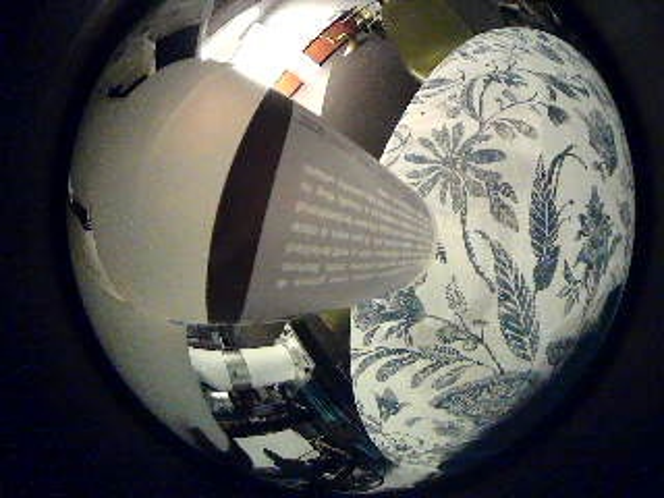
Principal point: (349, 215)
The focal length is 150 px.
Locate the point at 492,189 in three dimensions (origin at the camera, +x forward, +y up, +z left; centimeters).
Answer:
(10.4, 1.7, -12.1)

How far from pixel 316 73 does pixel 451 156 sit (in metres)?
5.132

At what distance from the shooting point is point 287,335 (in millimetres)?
291

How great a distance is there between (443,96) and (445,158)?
9.8 centimetres

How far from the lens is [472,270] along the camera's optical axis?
0.101 m

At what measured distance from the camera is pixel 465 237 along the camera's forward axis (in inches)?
4.40

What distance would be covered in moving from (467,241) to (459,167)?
7.1cm

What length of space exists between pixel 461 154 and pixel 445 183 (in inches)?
1.39

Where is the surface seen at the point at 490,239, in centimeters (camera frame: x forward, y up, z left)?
(9.8, -2.4, -11.1)

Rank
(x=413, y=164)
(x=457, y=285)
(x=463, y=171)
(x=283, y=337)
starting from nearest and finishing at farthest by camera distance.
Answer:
(x=457, y=285) → (x=463, y=171) → (x=413, y=164) → (x=283, y=337)

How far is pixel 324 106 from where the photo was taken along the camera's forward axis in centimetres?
234.8

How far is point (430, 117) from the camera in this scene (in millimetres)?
161

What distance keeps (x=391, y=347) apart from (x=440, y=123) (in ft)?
0.804

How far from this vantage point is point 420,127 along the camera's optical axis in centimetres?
16.8

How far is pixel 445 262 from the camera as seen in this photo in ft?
0.384

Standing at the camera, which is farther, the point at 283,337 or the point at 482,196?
the point at 283,337

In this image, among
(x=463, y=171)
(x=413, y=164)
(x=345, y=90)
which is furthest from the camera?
(x=345, y=90)

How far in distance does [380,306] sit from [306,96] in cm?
443.5

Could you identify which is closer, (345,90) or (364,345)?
(364,345)

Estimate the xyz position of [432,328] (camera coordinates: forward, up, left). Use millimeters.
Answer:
(103, -103, -69)

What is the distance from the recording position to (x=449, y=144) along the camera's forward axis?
0.459 feet

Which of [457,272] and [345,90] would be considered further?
[345,90]

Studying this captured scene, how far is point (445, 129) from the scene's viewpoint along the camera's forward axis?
0.146 m
